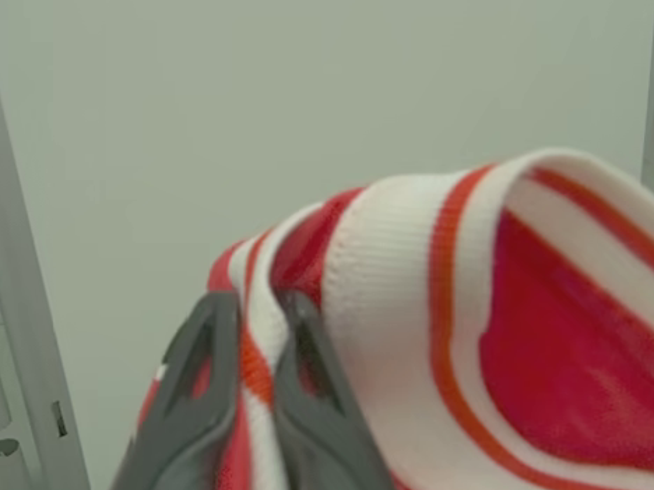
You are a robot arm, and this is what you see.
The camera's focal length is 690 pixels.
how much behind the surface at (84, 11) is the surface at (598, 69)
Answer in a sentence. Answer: Measured from the camera, the surface at (598, 69) sits behind the surface at (84, 11) by 0.475 m.
